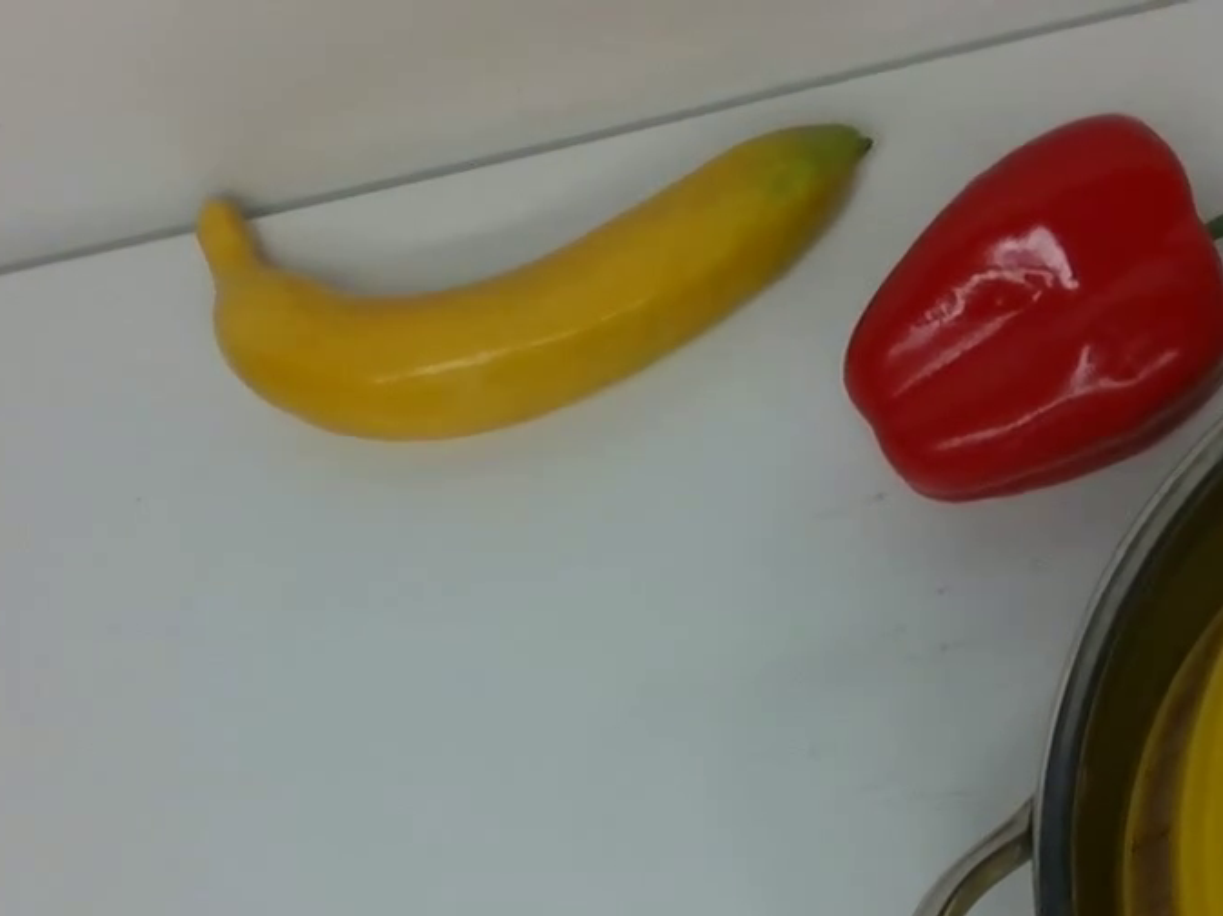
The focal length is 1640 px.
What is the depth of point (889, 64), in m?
0.466
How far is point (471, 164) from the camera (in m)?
0.484
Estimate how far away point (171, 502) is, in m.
0.464
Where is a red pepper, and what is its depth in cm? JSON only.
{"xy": [1045, 329], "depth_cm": 37.2}
